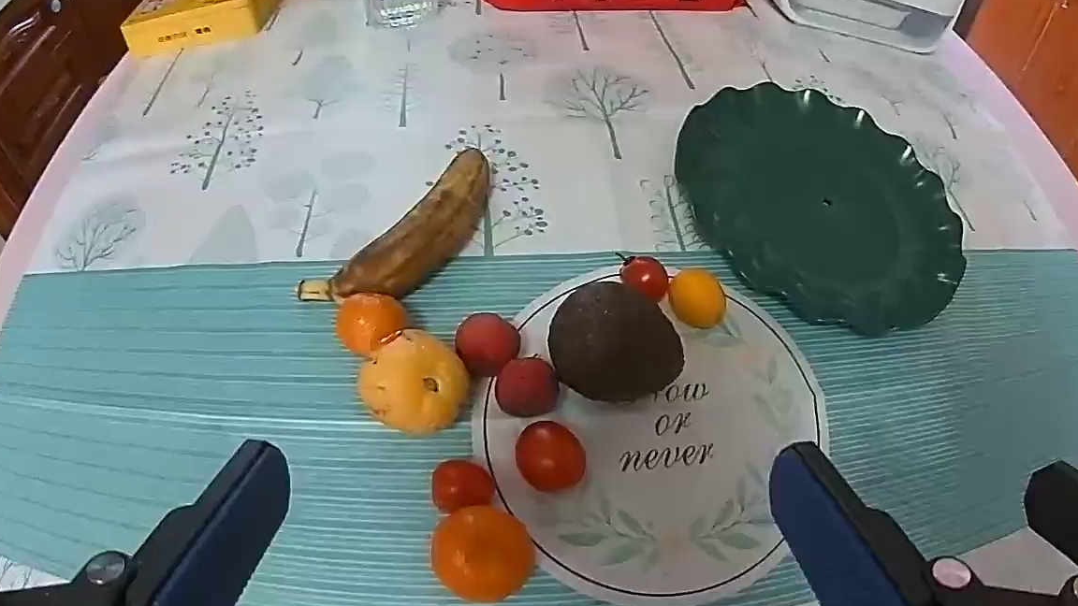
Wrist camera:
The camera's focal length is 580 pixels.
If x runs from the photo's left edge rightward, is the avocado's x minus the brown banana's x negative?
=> No.
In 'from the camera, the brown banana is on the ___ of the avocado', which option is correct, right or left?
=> Left.
